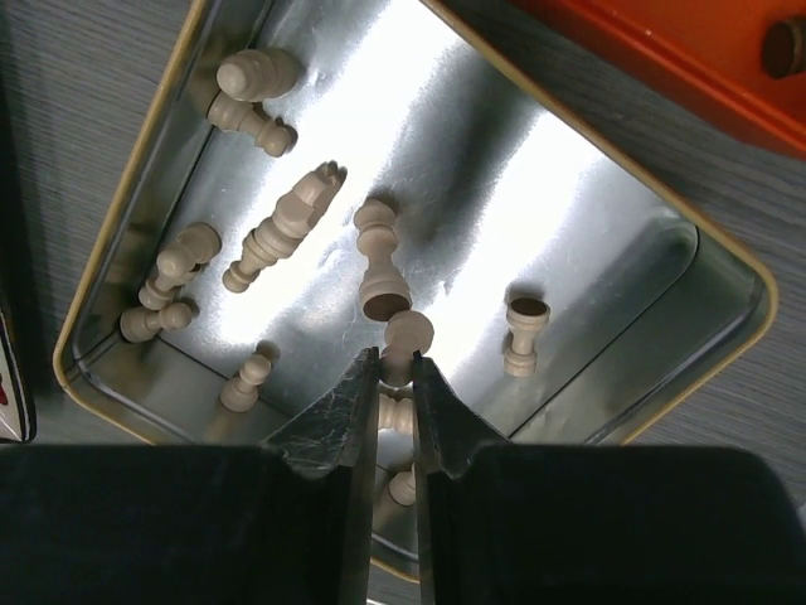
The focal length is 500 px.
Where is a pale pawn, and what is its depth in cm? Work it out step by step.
Position in the image: (278, 236)
Edges: (270, 216), (300, 243)
Size in pixels = sqrt((300 - 270)^2 + (243 - 216)^2) = 40 px
Real size ≈ 1.5 cm
Distance from the camera = focal length * real size / size in pixels = 500 * 1.5 / 40 = 18.8 cm
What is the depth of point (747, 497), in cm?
3.2
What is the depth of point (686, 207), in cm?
13.2
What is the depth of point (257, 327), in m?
0.223
